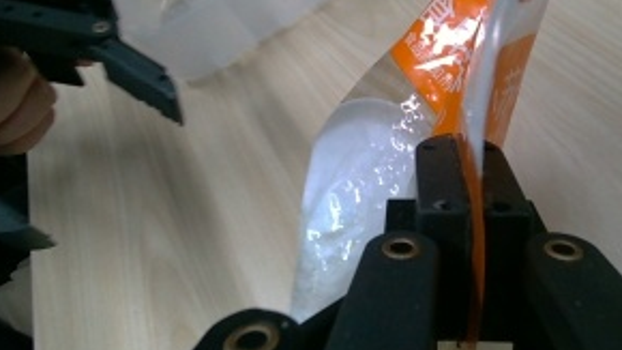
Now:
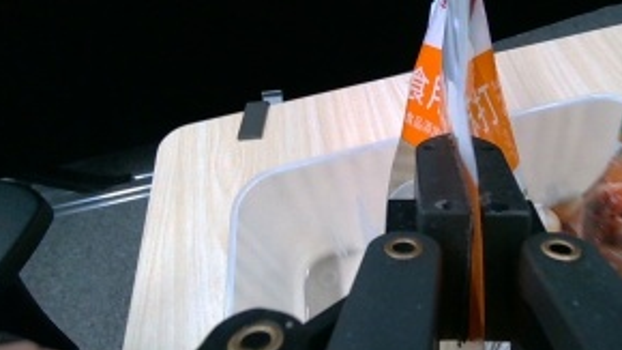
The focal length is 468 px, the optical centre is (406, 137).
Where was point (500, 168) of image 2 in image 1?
on the gripper
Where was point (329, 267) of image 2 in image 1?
[178, 7]
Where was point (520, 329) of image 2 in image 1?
on the gripper
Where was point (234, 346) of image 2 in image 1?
on the gripper
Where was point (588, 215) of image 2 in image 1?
out of view
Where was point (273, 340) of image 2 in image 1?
on the gripper
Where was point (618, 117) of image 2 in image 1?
out of view
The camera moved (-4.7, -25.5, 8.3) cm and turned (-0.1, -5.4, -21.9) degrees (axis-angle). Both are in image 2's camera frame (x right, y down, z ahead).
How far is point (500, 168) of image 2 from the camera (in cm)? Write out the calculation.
In image 1: it moves with the camera, so can't triangulate
Depth ≈ 9.2 cm
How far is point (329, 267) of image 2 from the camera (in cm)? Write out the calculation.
In image 1: (178, 7)
Lens distortion: small
Without the rotation = (178, 7) rotated by (0.1, 5.4, 21.9) degrees = (291, -54)
Disparity in y = -54 - 267 = -321 px
Pixels from centre = -54 - 137 = -191 px
Depth = (focal length * move down - pixels from centre * move ahead) / disparity = (468 * (-25.5) - (-191) * 8.3) / (-321) = (-11934 - (-1585.3)) / (-321) = -10348.7 / (-321) = 32.2 cm
